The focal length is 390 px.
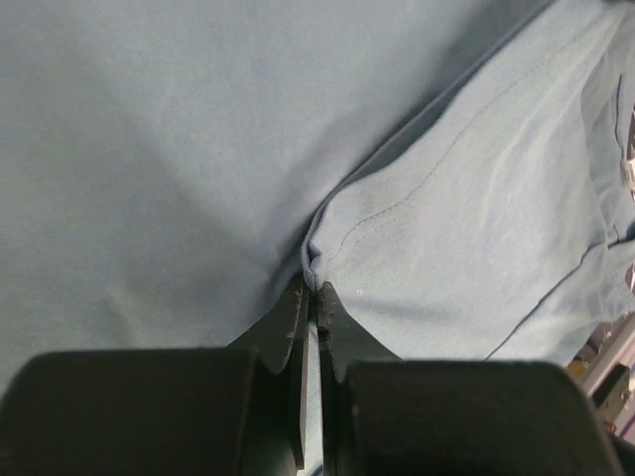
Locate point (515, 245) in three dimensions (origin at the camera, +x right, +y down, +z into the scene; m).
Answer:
(0.118, 0.002, 0.230)

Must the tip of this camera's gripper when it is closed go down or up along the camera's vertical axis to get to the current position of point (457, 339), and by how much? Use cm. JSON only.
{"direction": "down", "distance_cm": 3.8}

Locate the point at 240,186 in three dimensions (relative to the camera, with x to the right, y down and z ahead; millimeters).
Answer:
(-26, -18, 128)

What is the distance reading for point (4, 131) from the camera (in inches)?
3.62

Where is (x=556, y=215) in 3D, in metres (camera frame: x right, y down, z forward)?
(0.153, -0.017, 0.247)

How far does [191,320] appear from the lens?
0.429 feet

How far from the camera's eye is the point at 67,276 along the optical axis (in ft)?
0.351

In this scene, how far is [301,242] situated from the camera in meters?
0.147

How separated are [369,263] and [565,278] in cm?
19.3

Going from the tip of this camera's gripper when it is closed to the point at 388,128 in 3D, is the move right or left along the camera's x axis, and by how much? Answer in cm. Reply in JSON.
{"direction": "right", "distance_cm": 3.0}

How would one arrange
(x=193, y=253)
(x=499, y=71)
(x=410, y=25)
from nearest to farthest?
(x=193, y=253)
(x=410, y=25)
(x=499, y=71)

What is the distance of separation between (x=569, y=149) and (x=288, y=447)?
9.81 inches

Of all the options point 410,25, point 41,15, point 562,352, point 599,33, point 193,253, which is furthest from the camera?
point 562,352

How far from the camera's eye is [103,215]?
4.25 inches

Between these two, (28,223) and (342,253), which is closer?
(28,223)

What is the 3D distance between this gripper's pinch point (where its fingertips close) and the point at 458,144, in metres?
0.097

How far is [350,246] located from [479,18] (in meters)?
0.117

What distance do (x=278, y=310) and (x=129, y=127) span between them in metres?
0.066

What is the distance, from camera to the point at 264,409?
0.137ft

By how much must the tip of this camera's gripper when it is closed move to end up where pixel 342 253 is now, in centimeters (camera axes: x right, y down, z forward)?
(1.1, -1.5, 0.7)

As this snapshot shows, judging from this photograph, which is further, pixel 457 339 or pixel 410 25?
pixel 457 339

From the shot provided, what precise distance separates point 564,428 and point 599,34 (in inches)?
10.02

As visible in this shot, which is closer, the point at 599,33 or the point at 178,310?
the point at 178,310

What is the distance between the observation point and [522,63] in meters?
0.184

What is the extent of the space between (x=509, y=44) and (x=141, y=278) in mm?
184

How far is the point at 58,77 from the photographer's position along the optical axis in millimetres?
95

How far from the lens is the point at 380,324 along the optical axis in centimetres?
18.1
